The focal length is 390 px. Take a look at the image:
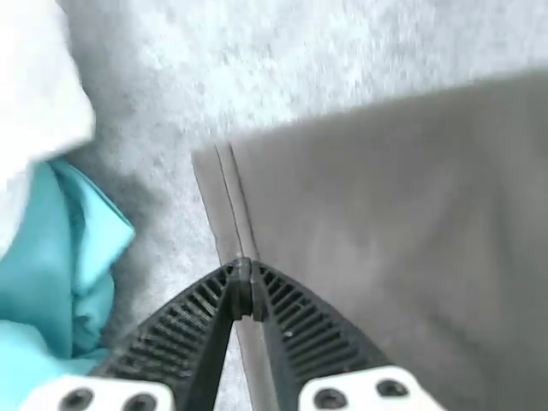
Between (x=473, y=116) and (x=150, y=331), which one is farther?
(x=473, y=116)

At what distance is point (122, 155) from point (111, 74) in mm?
40

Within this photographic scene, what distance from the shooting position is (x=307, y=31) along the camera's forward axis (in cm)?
18.9

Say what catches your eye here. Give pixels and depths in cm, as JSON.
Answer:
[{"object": "teal cloth", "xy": [51, 258], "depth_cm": 17.0}]

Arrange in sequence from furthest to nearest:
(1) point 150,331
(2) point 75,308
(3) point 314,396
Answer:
(2) point 75,308 > (1) point 150,331 > (3) point 314,396

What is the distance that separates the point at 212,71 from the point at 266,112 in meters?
0.033

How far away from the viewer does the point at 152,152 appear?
0.195 meters

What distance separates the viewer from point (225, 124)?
7.58 inches

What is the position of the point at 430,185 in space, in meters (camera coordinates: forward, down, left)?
(0.182, -0.008, -0.077)

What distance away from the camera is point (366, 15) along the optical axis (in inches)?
7.40

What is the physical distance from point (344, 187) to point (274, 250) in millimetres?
44

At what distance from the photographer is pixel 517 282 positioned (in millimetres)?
182

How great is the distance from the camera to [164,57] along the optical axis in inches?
7.62

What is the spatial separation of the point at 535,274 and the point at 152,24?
221mm

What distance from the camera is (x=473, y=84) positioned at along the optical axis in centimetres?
18.6

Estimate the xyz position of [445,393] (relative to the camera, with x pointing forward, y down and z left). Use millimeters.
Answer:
(179, 88, -83)

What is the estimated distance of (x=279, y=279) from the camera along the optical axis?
11.5cm

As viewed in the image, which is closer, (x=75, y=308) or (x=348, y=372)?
(x=348, y=372)
